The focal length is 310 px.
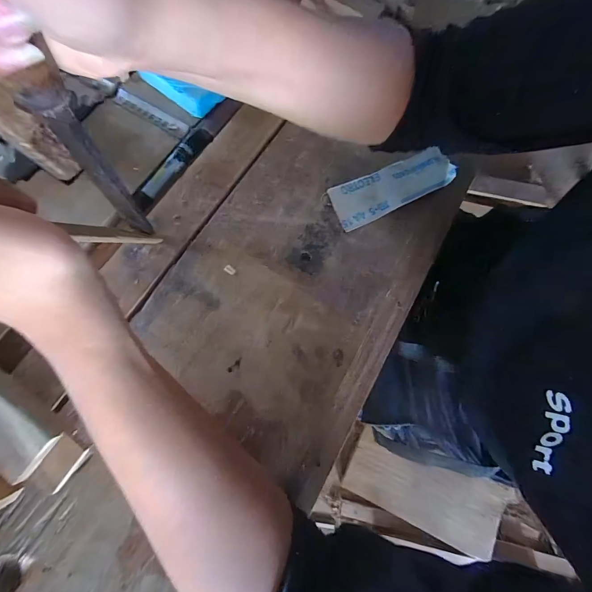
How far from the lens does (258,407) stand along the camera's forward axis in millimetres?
286

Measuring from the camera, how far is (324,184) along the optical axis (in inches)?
13.67

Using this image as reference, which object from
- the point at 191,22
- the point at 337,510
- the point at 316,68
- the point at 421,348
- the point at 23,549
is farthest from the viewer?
the point at 337,510

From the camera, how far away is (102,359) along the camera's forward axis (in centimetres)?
14.1

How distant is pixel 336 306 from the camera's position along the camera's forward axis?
314 mm

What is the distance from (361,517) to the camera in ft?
3.477

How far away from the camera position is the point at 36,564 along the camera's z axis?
0.247m

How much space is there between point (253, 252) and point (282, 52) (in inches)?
7.51

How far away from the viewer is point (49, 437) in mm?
227

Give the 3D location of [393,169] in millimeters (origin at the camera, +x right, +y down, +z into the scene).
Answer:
(114, -148, 358)

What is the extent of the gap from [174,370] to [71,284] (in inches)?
6.68

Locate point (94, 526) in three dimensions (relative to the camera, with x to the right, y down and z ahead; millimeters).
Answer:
(-163, 186, 257)

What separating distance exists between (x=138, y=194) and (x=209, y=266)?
0.120 metres

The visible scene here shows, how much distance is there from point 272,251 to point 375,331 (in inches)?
5.29

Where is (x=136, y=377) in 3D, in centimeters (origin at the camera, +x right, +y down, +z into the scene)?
(-8.1, 4.1, 15.7)

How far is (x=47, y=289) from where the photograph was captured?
0.123m

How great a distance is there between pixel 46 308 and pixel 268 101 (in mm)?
161

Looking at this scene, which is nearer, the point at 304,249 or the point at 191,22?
the point at 191,22

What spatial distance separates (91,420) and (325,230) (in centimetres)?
26.0

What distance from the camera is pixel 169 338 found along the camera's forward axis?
0.953ft

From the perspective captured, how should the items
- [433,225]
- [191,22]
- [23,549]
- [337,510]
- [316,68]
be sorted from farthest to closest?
[337,510]
[433,225]
[23,549]
[316,68]
[191,22]

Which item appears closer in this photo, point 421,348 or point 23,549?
point 23,549

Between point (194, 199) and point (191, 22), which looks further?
point (194, 199)
